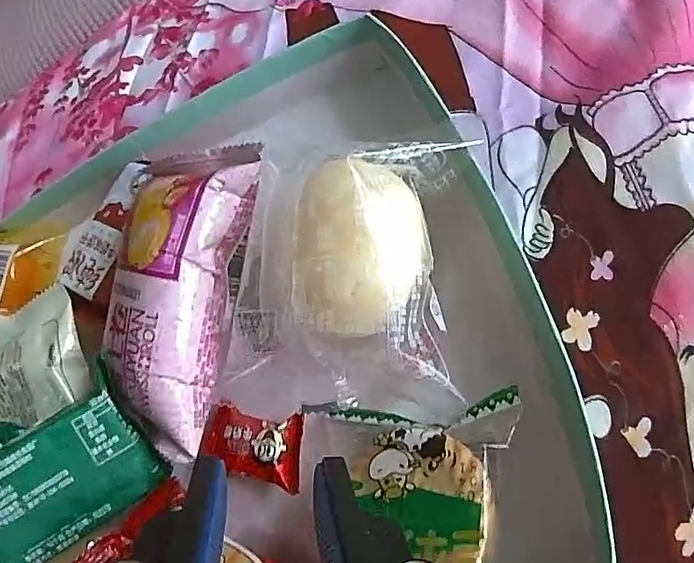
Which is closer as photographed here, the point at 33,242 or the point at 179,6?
the point at 33,242

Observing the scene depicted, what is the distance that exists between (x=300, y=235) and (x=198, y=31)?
0.206 m

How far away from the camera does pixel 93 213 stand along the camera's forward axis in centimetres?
24.5

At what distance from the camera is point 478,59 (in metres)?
0.219

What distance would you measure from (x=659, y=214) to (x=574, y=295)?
0.148 ft

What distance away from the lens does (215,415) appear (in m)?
0.182

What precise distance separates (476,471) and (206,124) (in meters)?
0.186

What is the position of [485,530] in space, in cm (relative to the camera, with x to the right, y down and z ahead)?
(3.7, 6.1, 12.2)

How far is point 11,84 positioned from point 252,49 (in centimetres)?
26.9

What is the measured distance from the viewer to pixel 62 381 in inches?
7.23

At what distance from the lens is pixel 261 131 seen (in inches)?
9.33

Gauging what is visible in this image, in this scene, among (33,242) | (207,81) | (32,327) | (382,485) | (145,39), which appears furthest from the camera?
(145,39)

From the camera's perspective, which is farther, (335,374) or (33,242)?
(33,242)

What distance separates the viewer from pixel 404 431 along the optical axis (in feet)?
0.484

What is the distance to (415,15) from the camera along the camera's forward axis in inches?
9.48

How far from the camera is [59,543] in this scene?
0.149 meters

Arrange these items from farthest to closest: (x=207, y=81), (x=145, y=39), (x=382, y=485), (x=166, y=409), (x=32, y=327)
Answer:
(x=145, y=39)
(x=207, y=81)
(x=32, y=327)
(x=166, y=409)
(x=382, y=485)

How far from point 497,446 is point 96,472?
0.131 m

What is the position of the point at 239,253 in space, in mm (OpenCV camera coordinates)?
(-33, -9, 164)

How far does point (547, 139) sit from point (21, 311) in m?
0.226

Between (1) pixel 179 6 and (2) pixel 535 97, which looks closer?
(2) pixel 535 97

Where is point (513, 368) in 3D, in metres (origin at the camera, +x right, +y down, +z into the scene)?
(0.052, 0.026, 0.158)

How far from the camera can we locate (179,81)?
276mm
